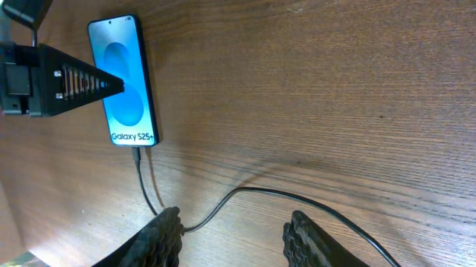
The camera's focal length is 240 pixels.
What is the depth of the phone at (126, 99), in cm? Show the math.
Real span ~ 16.0 cm
Edge pixels: (112, 18), (134, 145)
Span in the image = sqrt((134 - 112)**2 + (145 - 18)**2) = 129 px
Distance from the camera = focal length * real span / span in the image = 240 * 16.0 / 129 = 29.8 cm
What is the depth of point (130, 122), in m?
0.320
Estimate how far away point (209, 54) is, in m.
0.247
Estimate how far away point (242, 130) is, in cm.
24.7
